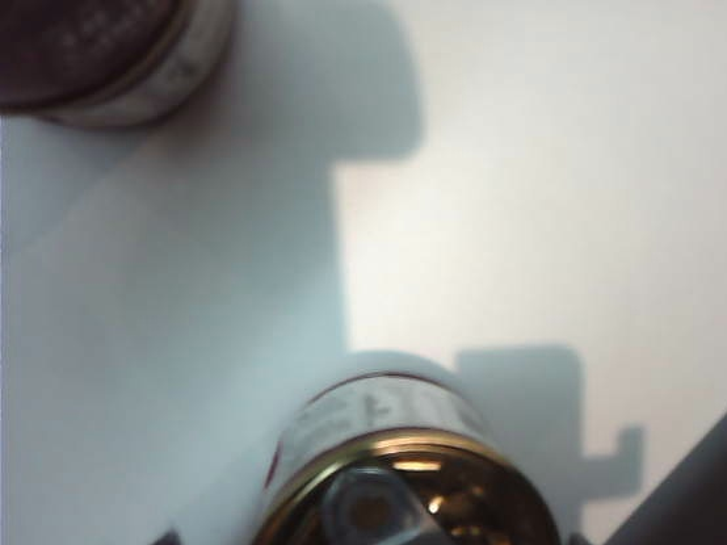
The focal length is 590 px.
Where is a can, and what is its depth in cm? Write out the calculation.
Position in the image: (400, 525)
Edges: (267, 502), (543, 502)
Size in pixels = 543 − 267 = 276 px
Real size ≈ 4.6 cm
Distance = focal length × real size / size in pixels = 590 × 4.6 / 276 = 9.8 cm
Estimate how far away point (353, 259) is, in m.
0.125
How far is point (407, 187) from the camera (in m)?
0.124
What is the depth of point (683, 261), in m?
0.139
